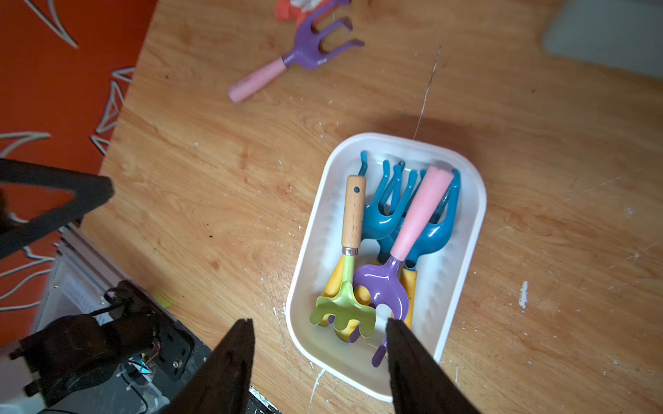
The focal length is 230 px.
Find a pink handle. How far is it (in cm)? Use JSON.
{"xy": [254, 82], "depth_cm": 36.2}
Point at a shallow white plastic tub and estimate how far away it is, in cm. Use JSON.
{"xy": [443, 268], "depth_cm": 26.9}
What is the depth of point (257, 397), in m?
0.35
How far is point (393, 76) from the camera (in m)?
0.31
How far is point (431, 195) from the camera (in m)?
0.24
